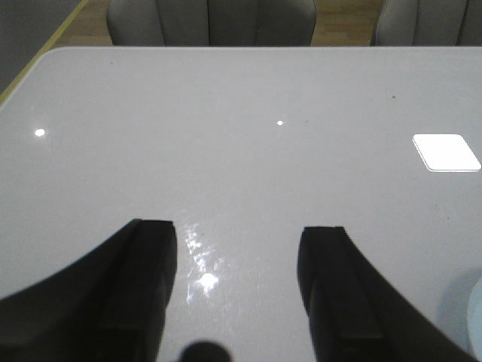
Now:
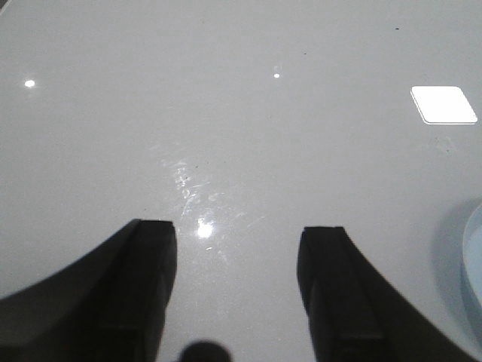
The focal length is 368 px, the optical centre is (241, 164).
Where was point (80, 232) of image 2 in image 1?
hidden
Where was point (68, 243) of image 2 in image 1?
hidden
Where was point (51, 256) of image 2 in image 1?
hidden
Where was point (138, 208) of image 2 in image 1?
hidden
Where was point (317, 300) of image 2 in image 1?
on the gripper
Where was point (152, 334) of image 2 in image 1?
on the gripper
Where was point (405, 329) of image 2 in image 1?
on the gripper
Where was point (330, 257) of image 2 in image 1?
on the gripper
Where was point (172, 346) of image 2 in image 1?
out of view
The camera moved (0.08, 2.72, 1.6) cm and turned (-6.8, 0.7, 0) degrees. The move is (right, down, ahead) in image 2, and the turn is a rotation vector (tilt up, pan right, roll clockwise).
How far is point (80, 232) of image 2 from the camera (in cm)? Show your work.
In image 1: hidden, so can't triangulate
Depth ≈ 34.2 cm
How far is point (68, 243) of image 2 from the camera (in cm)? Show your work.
In image 1: hidden, so can't triangulate
Depth ≈ 33.4 cm
